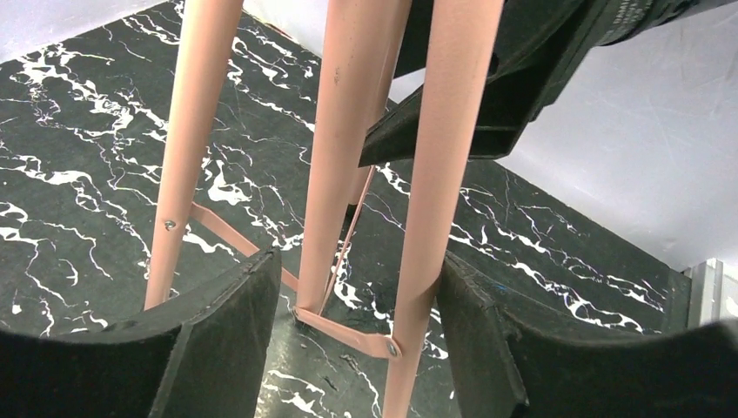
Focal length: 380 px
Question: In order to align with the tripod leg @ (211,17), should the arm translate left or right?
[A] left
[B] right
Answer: A

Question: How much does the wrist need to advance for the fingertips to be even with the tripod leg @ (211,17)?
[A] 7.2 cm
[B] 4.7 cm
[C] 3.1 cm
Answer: C

